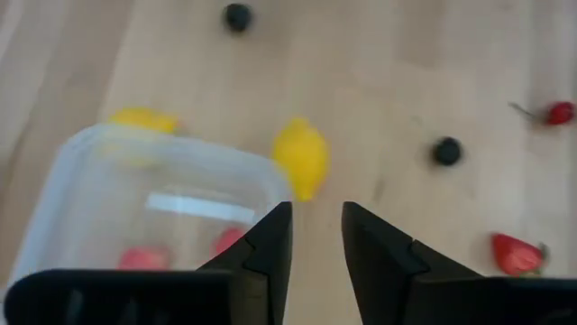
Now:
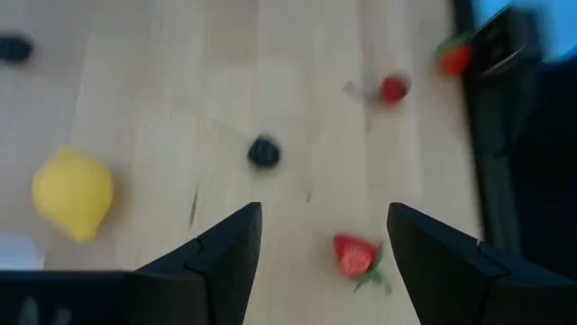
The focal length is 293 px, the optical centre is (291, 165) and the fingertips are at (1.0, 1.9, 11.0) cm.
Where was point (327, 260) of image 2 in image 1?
[482, 254]
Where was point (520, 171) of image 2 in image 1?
out of view
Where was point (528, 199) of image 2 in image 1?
out of view
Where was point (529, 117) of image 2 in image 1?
out of view
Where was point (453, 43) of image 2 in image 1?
out of view
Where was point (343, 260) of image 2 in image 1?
[508, 256]
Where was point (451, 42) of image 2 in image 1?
out of view
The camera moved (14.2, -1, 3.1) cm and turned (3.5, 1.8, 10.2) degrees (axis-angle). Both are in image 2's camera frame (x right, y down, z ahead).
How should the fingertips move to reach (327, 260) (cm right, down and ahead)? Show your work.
In image 1: (482, 254)
Lens distortion: small
Corrected for the turn = (482, 254) rotated by (-3.5, -1.8, -10.2) degrees = (486, 237)
Parallax in x = 486 − 327 = 159 px
Pixels from centre = 486 − 291 = 195 px
Depth = (focal length × move right − pixels from centre × move ahead) / parallax = (293 × 14.2 − 195 × 3.1) / 159 = (4160.6 − 604.5) / 159 = 3556.1 / 159 = 22.4 cm
Right of the camera = (x − centre x) × depth / focal length = (327 − 291) × 22.4 / 293 = 2.8 cm
Down from the camera = (y − centre y) × depth / focal length = (260 − 165) × 22.4 / 293 = 7.3 cm
Offset = (right, down, depth) − fingertips = (2.8, 7.3, 22.4) − (1.0, 1.9, 11.0) = (1.8, 5.4, 11.4) cm
Would the fingertips close on that exact spot? no
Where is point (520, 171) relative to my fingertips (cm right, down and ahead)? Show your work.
In image 1: out of view, so can't triangulate
Depth by eye ≈ 24.4 cm
Right of the camera ≈ 19.4 cm
Down from the camera ≈ 0.5 cm
Offset = (right, down, depth) − fingertips = (19.4, 0.5, 24.4) − (1.0, 1.9, 11.0) = (18.4, -1.4, 13.4) cm
Would the fingertips close on that exact spot? no
